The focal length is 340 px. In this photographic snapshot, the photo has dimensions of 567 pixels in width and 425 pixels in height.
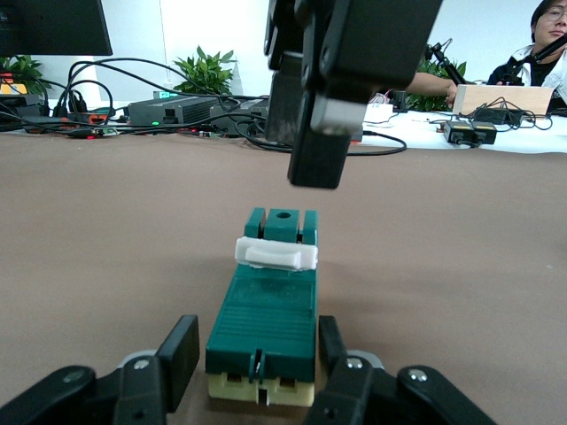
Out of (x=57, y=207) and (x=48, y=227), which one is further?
(x=57, y=207)

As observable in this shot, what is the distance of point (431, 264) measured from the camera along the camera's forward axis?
9.87 inches

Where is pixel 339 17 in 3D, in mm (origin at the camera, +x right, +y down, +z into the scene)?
(18, -67, 114)

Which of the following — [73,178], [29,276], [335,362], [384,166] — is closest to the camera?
[335,362]

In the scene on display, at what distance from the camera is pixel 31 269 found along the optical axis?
234 millimetres

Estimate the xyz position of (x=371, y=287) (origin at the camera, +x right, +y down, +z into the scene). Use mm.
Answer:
(56, 46, 224)

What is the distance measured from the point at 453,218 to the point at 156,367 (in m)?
0.301

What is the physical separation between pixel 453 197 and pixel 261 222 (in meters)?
0.270

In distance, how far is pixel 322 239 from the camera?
0.284 m

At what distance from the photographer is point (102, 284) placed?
0.221 meters

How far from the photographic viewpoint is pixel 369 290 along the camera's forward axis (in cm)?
22.0

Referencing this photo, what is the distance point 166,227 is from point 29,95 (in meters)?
0.808

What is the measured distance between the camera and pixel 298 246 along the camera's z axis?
0.528ft

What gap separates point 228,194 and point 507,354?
28.6 centimetres

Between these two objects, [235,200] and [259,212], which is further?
[235,200]

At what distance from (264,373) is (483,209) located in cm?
31.1

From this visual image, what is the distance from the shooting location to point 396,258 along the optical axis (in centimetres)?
25.7

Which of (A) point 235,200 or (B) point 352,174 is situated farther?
(B) point 352,174

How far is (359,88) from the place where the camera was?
0.127m

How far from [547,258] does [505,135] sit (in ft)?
2.208

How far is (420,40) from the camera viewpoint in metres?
0.117

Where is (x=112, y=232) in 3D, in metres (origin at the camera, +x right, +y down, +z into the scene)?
(-0.146, 0.014, 0.289)

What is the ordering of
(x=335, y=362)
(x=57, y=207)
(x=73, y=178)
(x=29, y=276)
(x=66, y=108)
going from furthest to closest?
(x=66, y=108)
(x=73, y=178)
(x=57, y=207)
(x=29, y=276)
(x=335, y=362)
